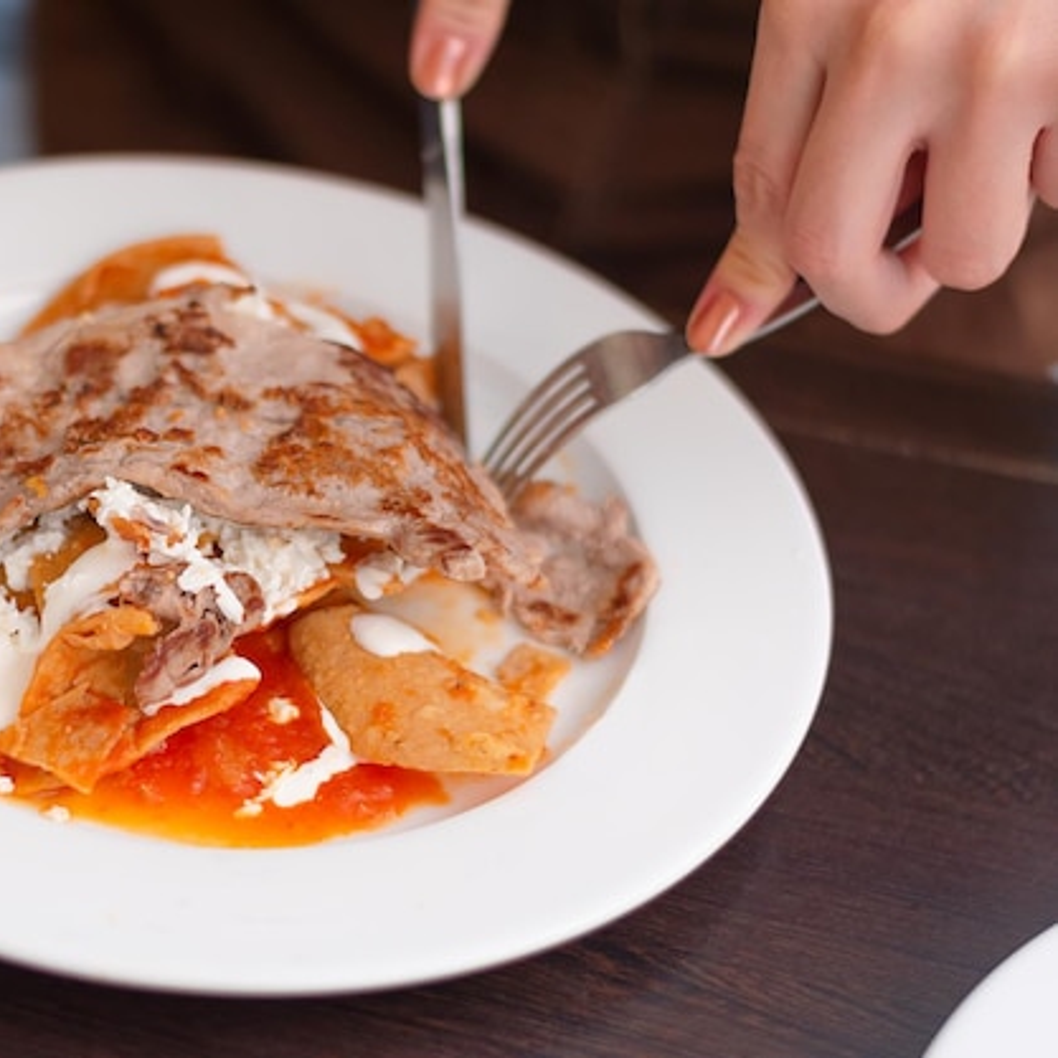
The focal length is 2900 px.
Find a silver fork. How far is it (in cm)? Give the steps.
Pixel: (612, 384)
Endpoints: (480, 460), (917, 216)
Span in the image = √((917 - 480)² + (460 - 216)²) = 501 px
Real span ≈ 11.3 cm
Distance = focal length · real span / span in the image = 2900 · 11.3 / 501 = 65.4 cm
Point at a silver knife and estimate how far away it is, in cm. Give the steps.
Pixel: (445, 252)
Endpoints: (440, 102), (465, 447)
Span in the image = √((465 - 440)² + (447 - 102)²) = 346 px
Real span ≈ 8.3 cm
Distance = focal length · real span / span in the image = 2900 · 8.3 / 346 = 69.6 cm
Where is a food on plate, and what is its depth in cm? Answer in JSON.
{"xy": [178, 549], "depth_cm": 59.5}
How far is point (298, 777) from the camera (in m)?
0.586
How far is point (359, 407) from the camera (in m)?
0.623
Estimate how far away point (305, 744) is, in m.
0.597
